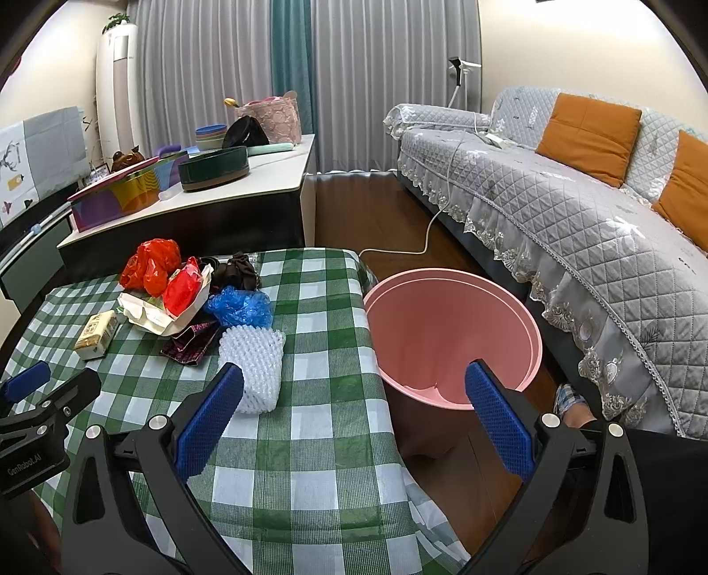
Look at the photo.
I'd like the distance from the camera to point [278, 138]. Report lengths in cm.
79.0 centimeters

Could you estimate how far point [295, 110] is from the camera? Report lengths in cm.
79.4 centimeters

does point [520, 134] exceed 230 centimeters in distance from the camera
no

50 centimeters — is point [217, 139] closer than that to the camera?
no

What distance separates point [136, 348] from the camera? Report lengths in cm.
24.9 centimeters

